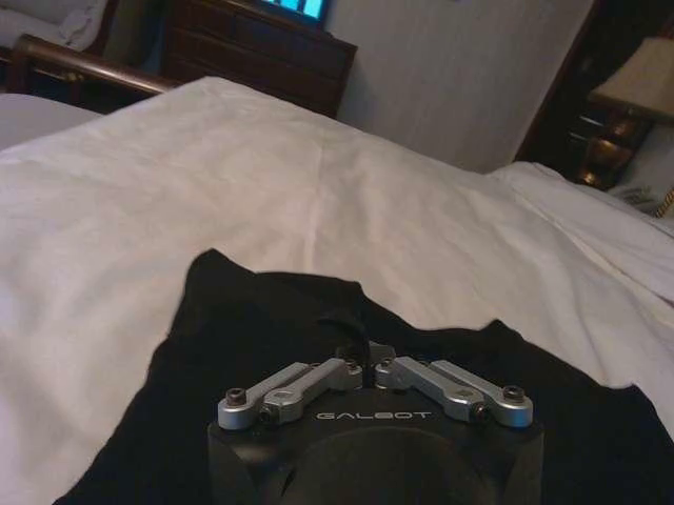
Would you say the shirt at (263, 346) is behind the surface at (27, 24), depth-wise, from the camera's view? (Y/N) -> N
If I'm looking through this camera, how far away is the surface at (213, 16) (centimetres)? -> The surface at (213, 16) sits about 245.3 cm away.
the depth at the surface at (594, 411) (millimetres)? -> Depth: 369 mm.
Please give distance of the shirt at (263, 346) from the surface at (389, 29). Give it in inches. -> I'd say 126.5 in.
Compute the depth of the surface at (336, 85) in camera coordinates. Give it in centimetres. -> 266.6 cm, roughly.
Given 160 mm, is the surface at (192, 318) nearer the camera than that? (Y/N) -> N
